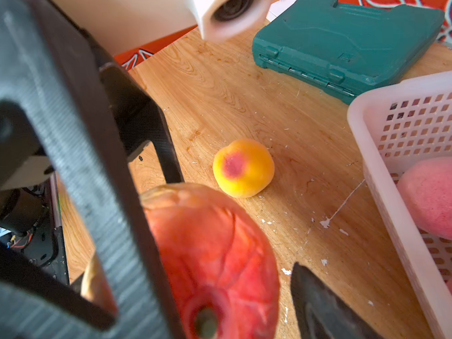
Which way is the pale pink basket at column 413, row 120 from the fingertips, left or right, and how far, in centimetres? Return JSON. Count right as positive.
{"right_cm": 24.6}
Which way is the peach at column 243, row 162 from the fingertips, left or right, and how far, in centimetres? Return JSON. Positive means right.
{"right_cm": 5.7}
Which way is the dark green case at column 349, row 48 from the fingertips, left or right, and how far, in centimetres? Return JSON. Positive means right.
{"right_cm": 24.5}
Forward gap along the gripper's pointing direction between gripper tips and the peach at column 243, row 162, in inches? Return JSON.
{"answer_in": 7.2}
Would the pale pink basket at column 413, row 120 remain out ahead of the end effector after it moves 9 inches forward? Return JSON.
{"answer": false}
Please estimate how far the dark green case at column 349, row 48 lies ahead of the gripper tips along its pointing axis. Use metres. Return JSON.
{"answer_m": 0.331}
